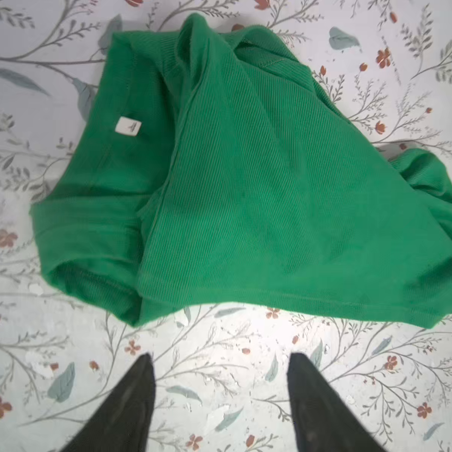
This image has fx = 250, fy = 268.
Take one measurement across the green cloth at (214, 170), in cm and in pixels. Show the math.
Real size ≈ 33.2 cm
Edge pixels: (66, 169), (445, 172)
Size in pixels = √((445 - 66)² + (172 - 169)²) = 379 px
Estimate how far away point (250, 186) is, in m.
0.184
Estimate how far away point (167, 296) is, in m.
0.186
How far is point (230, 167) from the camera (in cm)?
17.7
